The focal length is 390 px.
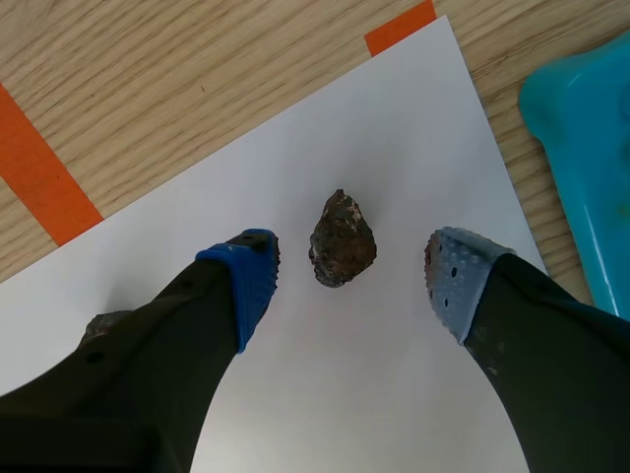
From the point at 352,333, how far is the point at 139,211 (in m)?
0.081

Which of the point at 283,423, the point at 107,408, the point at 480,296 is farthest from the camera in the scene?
the point at 283,423

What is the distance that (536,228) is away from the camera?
0.121m

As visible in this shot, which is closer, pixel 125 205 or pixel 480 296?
pixel 480 296

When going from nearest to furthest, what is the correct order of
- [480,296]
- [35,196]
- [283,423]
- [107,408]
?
[107,408]
[480,296]
[35,196]
[283,423]

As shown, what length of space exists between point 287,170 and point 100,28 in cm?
6.4

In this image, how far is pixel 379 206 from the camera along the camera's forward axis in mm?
120

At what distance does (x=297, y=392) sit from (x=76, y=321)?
0.084 m

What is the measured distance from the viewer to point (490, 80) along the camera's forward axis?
0.106 metres

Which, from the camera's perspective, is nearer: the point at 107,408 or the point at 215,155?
the point at 107,408

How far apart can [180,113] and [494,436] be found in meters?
0.161

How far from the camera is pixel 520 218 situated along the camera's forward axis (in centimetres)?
12.0

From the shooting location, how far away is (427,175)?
0.116 m

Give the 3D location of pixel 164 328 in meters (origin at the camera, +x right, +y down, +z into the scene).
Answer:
(-0.032, 0.018, 0.080)

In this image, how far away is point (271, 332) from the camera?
0.445 feet

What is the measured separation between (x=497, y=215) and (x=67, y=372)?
11.7cm

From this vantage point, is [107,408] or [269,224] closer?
[107,408]

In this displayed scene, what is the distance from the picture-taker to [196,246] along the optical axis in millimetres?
126

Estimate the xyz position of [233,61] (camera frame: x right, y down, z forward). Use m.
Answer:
(-0.023, -0.051, 0.107)

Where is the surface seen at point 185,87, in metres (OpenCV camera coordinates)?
(-0.038, -0.044, 0.109)

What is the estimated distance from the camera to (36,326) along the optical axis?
138 mm

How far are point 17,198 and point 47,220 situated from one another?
1.1 centimetres

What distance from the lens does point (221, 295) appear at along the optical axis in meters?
0.101
